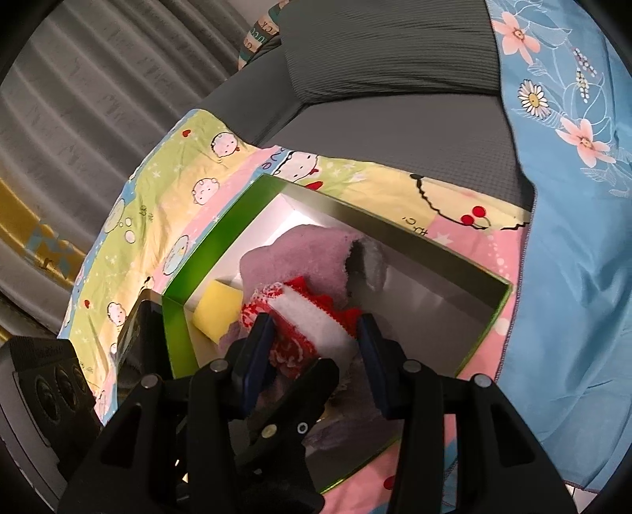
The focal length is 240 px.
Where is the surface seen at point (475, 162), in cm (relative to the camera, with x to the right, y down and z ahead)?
(18.4, -11.2, 22.2)

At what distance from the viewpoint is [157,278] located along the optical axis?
47.7cm

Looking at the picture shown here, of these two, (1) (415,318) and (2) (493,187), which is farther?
(2) (493,187)

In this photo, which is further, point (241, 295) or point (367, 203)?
point (367, 203)

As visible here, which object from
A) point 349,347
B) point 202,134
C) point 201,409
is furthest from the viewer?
point 202,134

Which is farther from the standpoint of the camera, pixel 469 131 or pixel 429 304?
pixel 469 131

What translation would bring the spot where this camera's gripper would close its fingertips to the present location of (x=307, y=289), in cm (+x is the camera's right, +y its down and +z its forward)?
(-0.8, -1.7, 2.6)

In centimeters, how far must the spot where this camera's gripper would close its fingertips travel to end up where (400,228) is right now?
7.1

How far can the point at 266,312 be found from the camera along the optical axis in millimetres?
115

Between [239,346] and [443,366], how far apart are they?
13.1 centimetres

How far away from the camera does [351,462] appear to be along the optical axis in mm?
121

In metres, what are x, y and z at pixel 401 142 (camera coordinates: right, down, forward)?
(0.122, -0.168, 0.307)

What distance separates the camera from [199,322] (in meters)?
0.251

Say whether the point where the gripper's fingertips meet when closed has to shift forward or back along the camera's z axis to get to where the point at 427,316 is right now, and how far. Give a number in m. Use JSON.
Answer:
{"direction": "forward", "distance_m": 0.033}

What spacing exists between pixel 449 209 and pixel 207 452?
243mm

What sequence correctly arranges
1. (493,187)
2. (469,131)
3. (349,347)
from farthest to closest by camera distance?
1. (469,131)
2. (493,187)
3. (349,347)

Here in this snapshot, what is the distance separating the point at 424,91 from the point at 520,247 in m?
0.376

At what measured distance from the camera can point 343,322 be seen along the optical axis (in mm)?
120

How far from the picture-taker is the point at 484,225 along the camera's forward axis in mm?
175

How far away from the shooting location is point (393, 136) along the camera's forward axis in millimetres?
326

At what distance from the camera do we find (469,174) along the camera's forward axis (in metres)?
0.220

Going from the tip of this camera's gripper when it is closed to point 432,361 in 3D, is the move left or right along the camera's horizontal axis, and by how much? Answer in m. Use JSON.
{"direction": "right", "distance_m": 0.078}

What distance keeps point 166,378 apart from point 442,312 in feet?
0.803

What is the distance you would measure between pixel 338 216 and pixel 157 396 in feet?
0.584

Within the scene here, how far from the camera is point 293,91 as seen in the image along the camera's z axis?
1.999 feet

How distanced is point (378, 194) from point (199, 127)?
520mm

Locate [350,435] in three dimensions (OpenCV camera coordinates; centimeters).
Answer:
(2.1, 11.2, 12.3)
